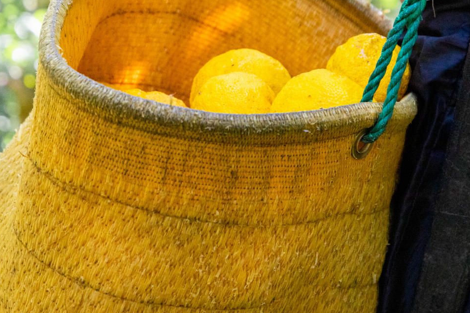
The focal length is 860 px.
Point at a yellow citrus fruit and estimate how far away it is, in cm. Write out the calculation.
Location: (243, 66)
Edges: (198, 71), (283, 67)
Size in pixels = √((283 − 198)² + (71 − 67)²) = 85 px
Actual size ≈ 8.0 cm
Depth = focal length × actual size ÷ size in pixels = 860 × 8.0 ÷ 85 = 80.9 cm
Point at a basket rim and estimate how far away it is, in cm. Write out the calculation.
Location: (187, 114)
Edges: (46, 14), (412, 94)
Size in pixels = √((412 − 46)² + (94 − 14)²) = 375 px
Actual size ≈ 26.8 cm
Depth = focal length × actual size ÷ size in pixels = 860 × 26.8 ÷ 375 = 61.5 cm
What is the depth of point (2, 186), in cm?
72.0
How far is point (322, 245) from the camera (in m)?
0.630
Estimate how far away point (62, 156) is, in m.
0.614
